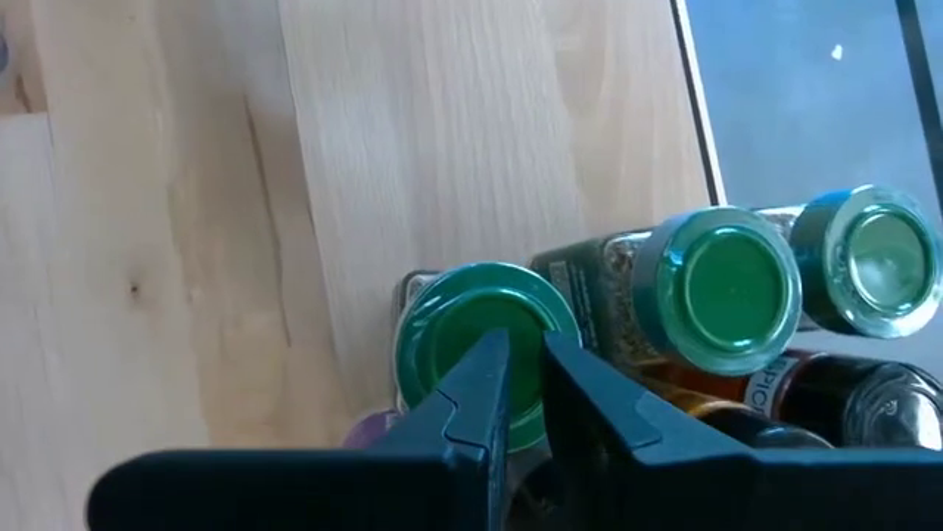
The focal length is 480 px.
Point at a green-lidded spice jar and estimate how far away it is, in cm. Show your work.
Position in the image: (682, 294)
Edge pixels: (653, 230), (691, 365)
Apparent size = √((691 - 653)² + (365 - 230)²) = 140 px
Actual size ≈ 3.7 cm
Depth = focal length · actual size / apparent size = 480 · 3.7 / 140 = 12.7 cm
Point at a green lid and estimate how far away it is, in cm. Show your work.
Position in the image: (715, 273)
Edge pixels: (705, 211), (728, 374)
Apparent size = √((728 - 705)² + (374 - 211)²) = 165 px
Actual size ≈ 4.2 cm
Depth = focal length · actual size / apparent size = 480 · 4.2 / 165 = 12.2 cm
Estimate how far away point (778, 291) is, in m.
0.125
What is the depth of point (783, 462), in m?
0.034
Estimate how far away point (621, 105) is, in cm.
23.8
